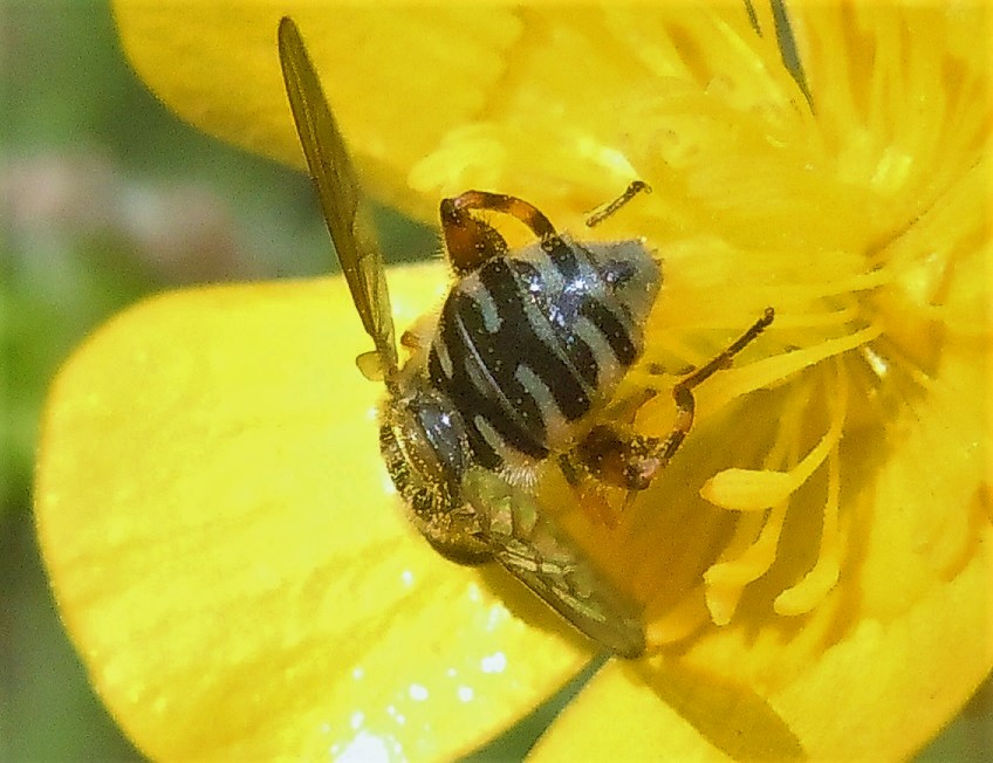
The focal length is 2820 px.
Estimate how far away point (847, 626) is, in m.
0.047
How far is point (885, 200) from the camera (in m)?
0.049
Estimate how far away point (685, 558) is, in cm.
5.1
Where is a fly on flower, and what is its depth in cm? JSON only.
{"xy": [504, 373], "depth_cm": 4.4}
